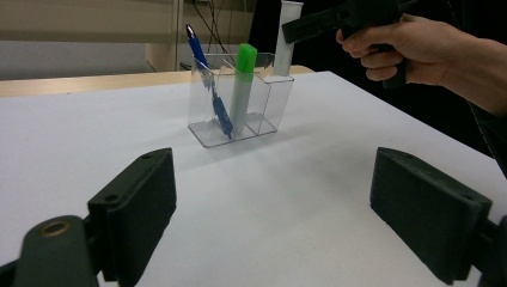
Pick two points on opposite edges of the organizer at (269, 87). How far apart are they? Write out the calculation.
True size ≈ 13.5 cm
Edges: (188, 100), (288, 98)
Size in pixels = sqrt((288 - 188)^2 + (100 - 98)^2) = 100 px
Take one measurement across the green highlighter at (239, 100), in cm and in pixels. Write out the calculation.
True size ≈ 11.0 cm
Edges: (234, 132), (249, 44)
Size in pixels = sqrt((249 - 234)^2 + (132 - 44)^2) = 89 px
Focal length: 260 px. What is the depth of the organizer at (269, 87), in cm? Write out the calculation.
Depth = focal length * true size / size in pixels = 260 * 13.5 / 100 = 35.1 cm
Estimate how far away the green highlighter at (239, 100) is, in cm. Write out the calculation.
Depth = focal length * true size / size in pixels = 260 * 11.0 / 89 = 32.1 cm
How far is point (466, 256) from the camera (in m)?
0.065
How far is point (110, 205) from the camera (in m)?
0.061
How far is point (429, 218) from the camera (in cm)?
7.2
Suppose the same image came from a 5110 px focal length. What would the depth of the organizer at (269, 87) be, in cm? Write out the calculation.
Depth = focal length * true size / size in pixels = 5110 * 13.5 / 100 = 689.9 cm
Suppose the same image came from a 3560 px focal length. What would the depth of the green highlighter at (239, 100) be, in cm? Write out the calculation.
Depth = focal length * true size / size in pixels = 3560 * 11.0 / 89 = 440.0 cm
